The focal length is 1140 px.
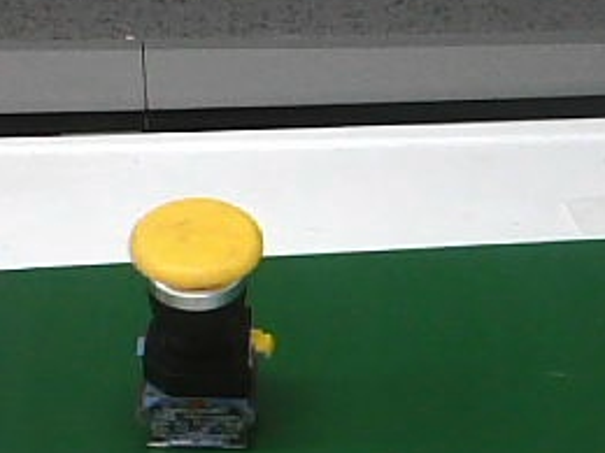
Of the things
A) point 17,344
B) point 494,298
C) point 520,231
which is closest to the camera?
point 17,344

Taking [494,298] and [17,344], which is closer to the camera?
[17,344]

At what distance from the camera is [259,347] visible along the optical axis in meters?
0.355

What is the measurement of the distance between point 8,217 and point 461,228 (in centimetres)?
22.1

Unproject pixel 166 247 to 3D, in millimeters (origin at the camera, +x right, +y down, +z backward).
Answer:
(-38, 6, -318)

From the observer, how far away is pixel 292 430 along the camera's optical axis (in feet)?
1.177

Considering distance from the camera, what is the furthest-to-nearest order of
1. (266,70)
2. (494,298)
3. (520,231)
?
(266,70) > (520,231) > (494,298)

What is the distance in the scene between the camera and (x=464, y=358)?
1.278 ft

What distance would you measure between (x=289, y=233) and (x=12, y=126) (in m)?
0.173

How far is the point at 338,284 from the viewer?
1.374 feet

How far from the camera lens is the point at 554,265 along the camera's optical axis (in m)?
0.432

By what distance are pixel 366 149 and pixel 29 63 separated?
0.181 meters

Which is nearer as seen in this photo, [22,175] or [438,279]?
[438,279]

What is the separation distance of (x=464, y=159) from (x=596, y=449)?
0.901 ft

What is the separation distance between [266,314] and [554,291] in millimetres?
107

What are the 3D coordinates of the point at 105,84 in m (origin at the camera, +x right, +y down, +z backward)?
(-0.103, -0.074, -0.604)

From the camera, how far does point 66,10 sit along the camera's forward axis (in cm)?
56.2

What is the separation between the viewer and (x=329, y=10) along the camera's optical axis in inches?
22.79

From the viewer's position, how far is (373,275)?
1.388ft

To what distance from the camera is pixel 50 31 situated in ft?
1.864

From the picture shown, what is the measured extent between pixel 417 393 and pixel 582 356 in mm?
62

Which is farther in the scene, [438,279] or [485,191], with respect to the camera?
[485,191]

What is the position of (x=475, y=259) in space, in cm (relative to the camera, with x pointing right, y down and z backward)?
(6.6, 1.2, -43.3)
